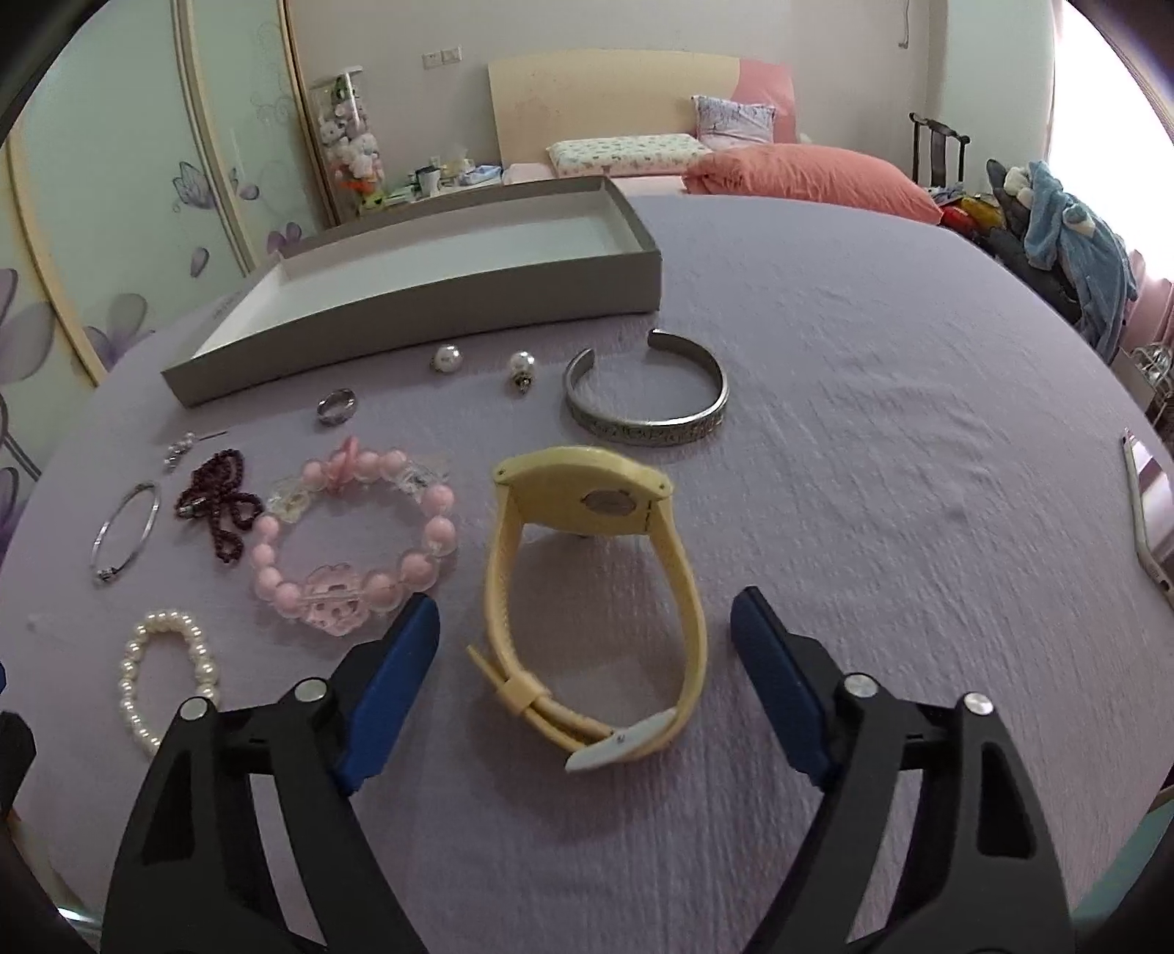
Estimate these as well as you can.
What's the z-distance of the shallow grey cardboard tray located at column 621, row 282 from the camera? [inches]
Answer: I'd say 8.2 in.
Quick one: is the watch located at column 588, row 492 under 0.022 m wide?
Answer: no
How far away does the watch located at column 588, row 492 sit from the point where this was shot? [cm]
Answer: Roughly 12.0 cm.
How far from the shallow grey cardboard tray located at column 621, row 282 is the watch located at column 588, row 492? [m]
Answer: Looks like 0.135 m.
